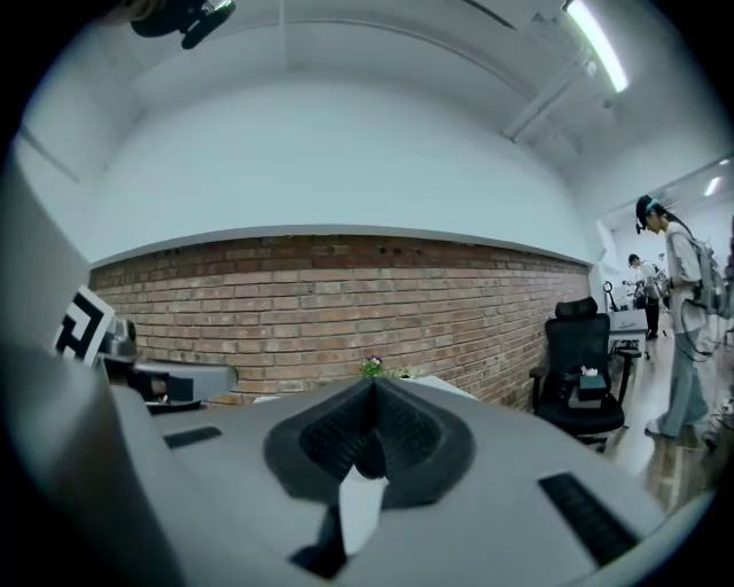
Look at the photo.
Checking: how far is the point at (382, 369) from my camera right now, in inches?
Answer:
29.1 in.
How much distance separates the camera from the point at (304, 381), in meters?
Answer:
Roughly 0.657 m.
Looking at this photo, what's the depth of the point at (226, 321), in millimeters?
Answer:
615 mm from the camera.
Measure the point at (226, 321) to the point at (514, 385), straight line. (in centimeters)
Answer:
Close to 172.9 cm.
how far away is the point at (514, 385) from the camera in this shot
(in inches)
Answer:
I'd estimate 35.9 in.
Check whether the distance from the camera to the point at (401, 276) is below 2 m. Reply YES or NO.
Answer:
YES
